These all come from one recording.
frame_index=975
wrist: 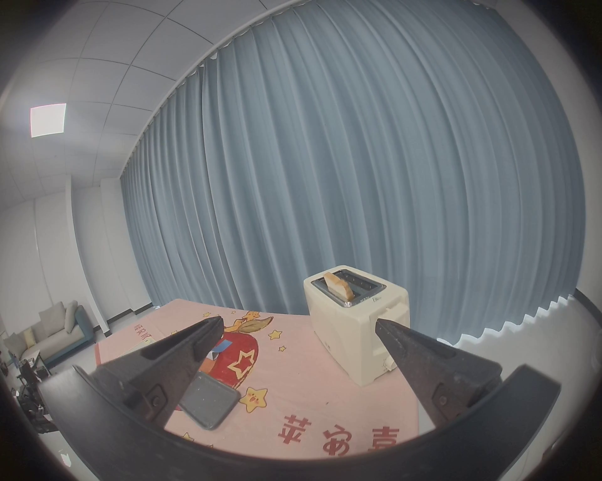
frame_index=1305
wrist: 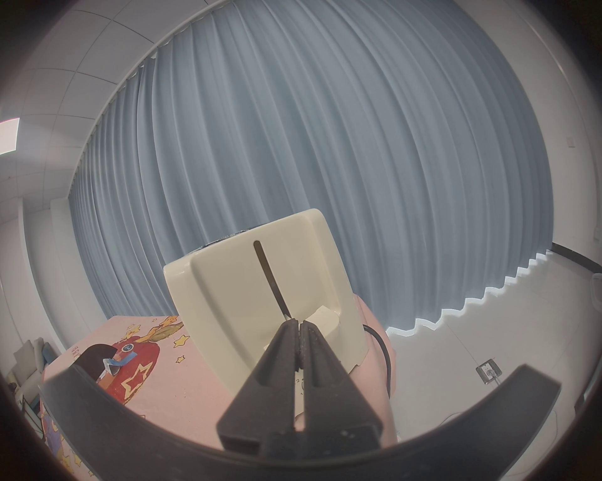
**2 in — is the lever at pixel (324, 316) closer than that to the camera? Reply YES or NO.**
NO

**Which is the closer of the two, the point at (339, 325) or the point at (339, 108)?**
the point at (339, 325)

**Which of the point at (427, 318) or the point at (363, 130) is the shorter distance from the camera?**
the point at (363, 130)

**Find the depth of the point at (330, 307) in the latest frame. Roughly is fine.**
5 in

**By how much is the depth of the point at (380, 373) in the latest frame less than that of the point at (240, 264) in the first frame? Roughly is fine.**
43 in

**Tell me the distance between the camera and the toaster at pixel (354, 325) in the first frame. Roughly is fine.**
8 in

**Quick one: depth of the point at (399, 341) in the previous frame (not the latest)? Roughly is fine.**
3 in

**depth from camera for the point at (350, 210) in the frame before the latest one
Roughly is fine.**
34 in

